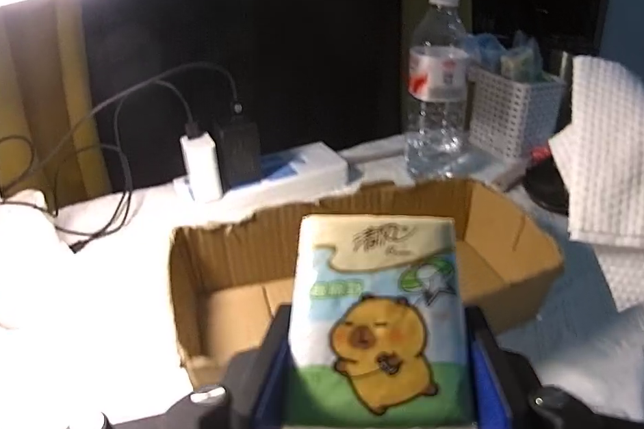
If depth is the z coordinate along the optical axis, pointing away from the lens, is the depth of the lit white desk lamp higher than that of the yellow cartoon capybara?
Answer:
yes
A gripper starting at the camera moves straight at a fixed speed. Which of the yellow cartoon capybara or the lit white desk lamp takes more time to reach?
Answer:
the lit white desk lamp
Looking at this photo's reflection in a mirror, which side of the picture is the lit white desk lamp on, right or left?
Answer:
right
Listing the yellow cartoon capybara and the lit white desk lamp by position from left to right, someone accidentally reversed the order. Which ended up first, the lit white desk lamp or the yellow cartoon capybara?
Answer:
the yellow cartoon capybara
